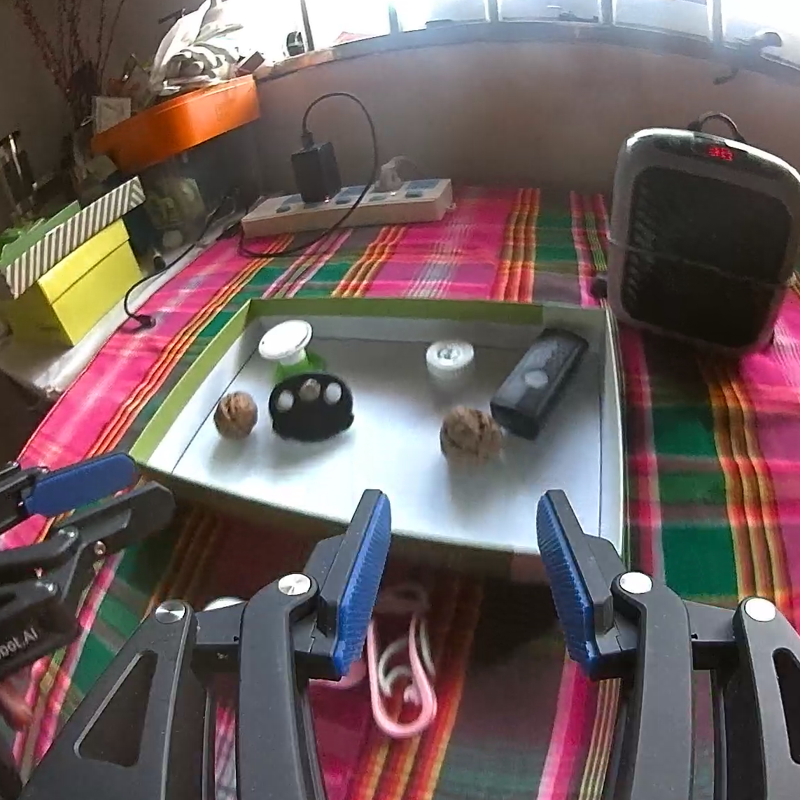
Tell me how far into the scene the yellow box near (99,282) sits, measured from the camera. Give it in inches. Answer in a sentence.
Seen from the camera, the yellow box near (99,282) lies at a depth of 14.7 in.
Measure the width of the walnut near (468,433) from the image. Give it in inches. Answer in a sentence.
The span of the walnut near (468,433) from edge to edge is 1.1 in.
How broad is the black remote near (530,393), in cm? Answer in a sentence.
The real width of the black remote near (530,393) is roughly 2.7 cm.
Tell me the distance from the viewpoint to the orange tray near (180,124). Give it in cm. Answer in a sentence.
The orange tray near (180,124) appears at a camera distance of 38.2 cm.
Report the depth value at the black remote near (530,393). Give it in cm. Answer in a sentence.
Measured from the camera, the black remote near (530,393) is 20.7 cm away.
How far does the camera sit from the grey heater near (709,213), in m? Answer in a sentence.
The distance from the camera to the grey heater near (709,213) is 0.188 m.
